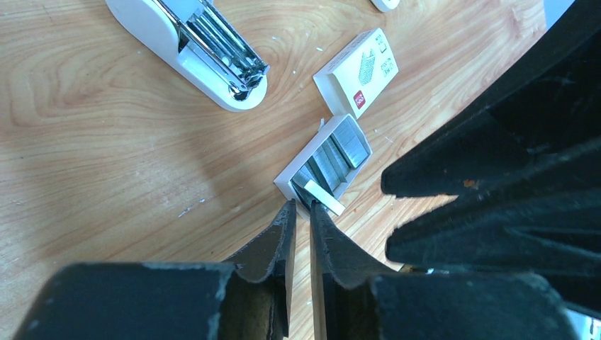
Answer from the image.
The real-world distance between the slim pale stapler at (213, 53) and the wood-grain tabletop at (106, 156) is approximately 55 mm.
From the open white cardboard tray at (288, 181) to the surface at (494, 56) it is 329 mm.
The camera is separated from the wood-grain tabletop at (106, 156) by 108 mm.
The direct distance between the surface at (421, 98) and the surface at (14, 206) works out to 246 mm.
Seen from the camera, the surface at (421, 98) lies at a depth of 243 mm.
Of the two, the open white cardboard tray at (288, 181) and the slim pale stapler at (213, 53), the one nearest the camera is the slim pale stapler.
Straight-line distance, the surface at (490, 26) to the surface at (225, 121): 345 mm.
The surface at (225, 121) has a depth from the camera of 137 mm.
